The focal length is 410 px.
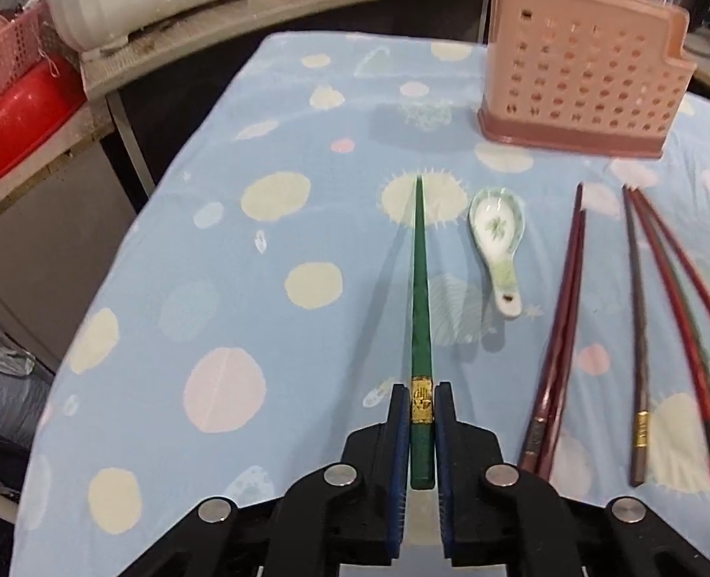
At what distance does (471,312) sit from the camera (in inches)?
8.78

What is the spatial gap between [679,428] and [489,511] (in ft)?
0.60

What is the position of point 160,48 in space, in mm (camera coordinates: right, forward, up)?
(-255, 407, 291)

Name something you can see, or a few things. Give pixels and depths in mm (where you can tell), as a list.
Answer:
- green chopstick [418,295]
- pink perforated utensil holder [581,75]: 256 mm
- white ceramic spoon [498,239]: 251 mm

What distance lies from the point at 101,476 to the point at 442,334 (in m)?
0.20

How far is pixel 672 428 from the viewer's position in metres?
0.16

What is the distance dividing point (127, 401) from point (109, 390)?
17mm

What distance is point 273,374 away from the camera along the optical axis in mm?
208

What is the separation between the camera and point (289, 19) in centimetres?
47.1

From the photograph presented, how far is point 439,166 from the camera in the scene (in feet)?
1.00

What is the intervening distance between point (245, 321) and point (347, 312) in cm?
5.9

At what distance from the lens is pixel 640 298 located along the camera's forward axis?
0.697 ft

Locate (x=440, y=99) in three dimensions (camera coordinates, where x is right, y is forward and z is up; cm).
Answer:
(8.0, 36.9, 18.6)

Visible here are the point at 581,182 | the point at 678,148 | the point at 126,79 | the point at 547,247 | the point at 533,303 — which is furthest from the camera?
the point at 126,79

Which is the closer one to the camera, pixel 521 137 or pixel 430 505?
pixel 430 505

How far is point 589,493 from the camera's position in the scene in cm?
15.4

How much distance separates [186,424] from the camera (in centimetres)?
19.1

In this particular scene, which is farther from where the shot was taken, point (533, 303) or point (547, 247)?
point (547, 247)
